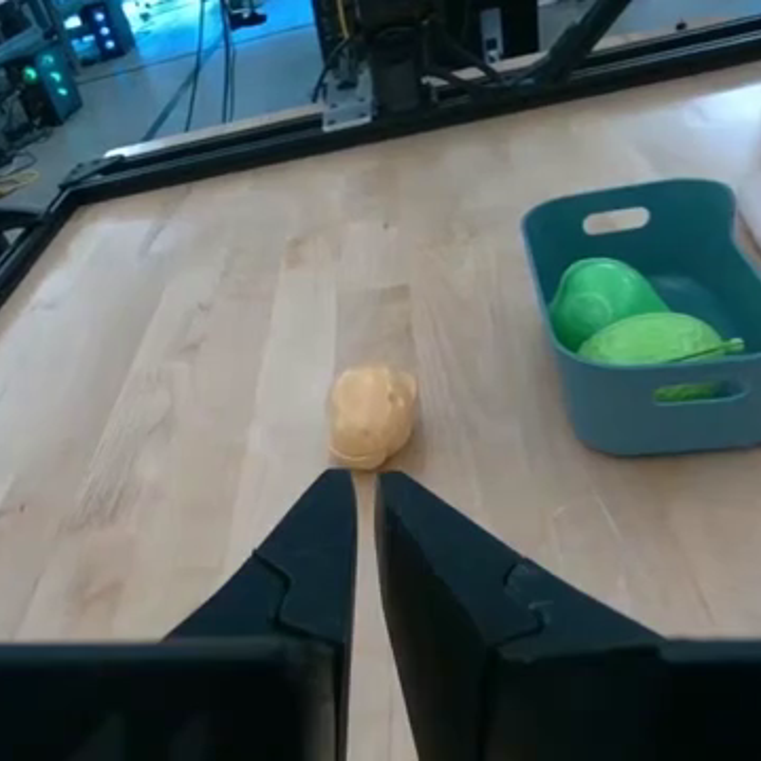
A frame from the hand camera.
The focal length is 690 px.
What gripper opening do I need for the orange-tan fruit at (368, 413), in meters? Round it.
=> Looks like 0.04 meters.
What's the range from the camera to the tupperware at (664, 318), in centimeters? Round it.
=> 30 centimeters, roughly.
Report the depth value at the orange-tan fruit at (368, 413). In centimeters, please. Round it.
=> Somewhere near 32 centimeters.
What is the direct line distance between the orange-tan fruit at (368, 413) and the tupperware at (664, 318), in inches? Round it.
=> 5 inches
